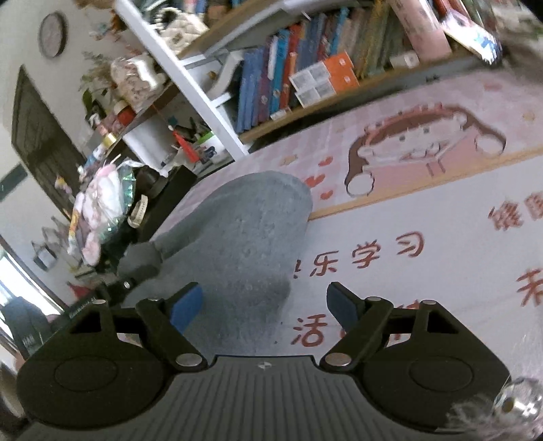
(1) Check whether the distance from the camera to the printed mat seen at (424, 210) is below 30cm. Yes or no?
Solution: yes
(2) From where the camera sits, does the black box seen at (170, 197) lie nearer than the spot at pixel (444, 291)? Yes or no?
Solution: no
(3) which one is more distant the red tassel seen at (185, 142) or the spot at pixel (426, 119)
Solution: red tassel seen at (185, 142)
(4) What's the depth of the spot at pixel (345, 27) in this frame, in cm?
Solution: 41.2
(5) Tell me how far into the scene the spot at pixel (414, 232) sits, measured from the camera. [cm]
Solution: 17.4
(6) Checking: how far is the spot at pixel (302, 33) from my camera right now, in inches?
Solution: 17.9
